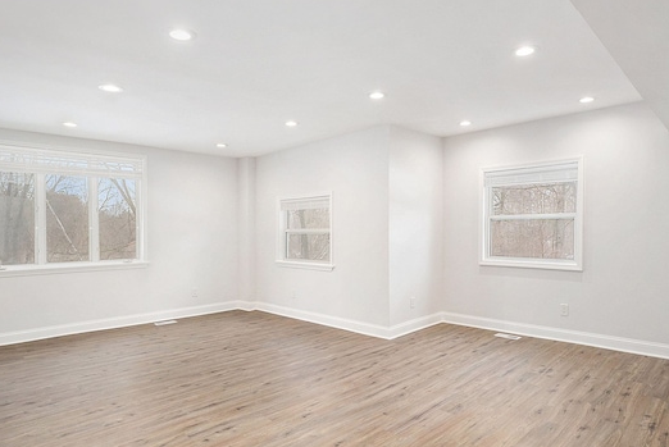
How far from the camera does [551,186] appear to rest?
501 cm

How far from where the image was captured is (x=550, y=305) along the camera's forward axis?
192 inches

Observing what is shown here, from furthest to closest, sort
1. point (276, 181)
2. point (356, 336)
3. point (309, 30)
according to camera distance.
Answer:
point (276, 181), point (356, 336), point (309, 30)

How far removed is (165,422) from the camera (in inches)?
119

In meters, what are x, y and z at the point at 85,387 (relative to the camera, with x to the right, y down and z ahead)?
(-2.14, 1.41, 3.77)

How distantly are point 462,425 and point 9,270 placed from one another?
547 cm

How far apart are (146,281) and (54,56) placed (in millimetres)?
3875

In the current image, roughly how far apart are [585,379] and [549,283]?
1.51 m

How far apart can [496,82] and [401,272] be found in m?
2.53

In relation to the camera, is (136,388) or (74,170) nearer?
(136,388)

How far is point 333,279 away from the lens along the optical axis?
590cm

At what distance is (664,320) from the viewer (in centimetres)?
411

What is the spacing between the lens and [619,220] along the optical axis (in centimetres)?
439

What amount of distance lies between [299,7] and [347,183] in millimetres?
3363

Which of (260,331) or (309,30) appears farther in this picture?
(260,331)

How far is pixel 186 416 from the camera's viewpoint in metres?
3.10

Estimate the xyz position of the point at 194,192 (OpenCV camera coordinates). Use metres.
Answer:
(-2.23, -0.49, 6.97)

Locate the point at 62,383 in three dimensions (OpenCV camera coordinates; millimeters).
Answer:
(-2395, 1415, 3880)

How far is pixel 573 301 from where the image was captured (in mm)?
4705

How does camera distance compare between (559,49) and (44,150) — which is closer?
(559,49)

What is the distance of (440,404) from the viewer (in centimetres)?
318

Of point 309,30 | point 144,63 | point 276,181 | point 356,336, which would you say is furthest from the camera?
point 276,181

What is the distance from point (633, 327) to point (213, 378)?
423cm
